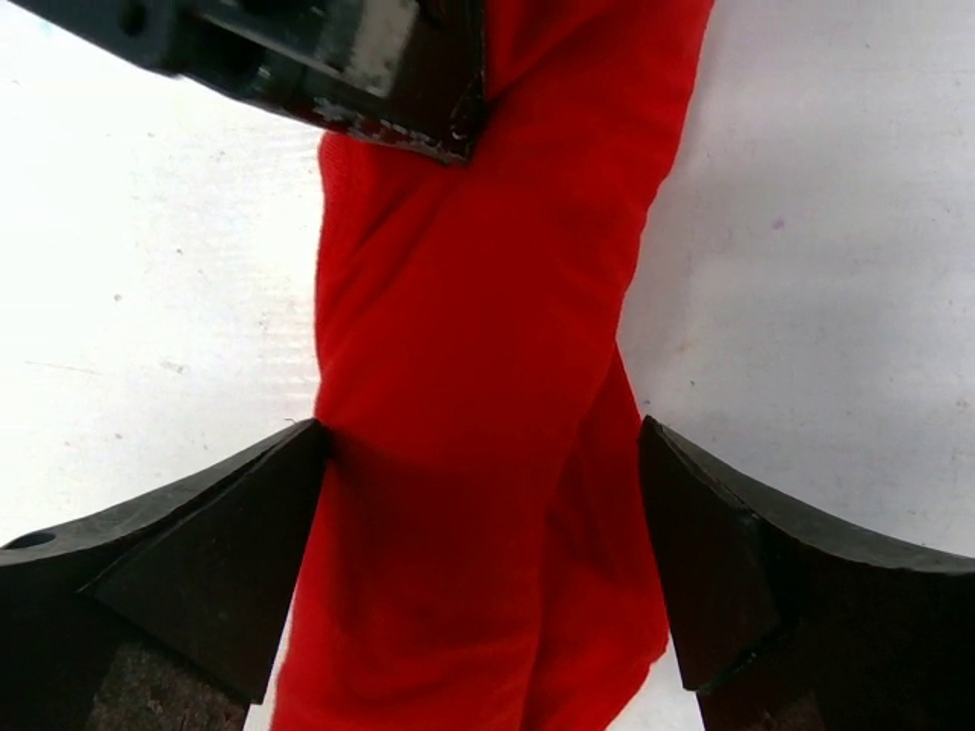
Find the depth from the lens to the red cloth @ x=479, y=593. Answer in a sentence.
From the viewpoint of this photo, the red cloth is 143 mm away.

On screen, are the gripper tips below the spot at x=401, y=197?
Yes.

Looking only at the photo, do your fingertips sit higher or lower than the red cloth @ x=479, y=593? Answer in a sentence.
In the photo, the fingertips appear higher than the red cloth @ x=479, y=593.

